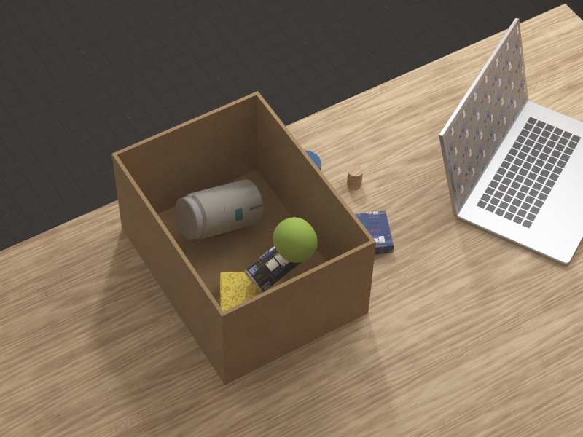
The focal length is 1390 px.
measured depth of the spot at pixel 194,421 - 2.4 m.
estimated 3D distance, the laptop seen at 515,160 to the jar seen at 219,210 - 0.6 m.
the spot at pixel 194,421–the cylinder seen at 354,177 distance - 0.6 m.
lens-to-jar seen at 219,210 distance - 2.5 m.
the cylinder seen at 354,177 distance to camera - 2.7 m.
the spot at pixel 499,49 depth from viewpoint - 2.6 m.
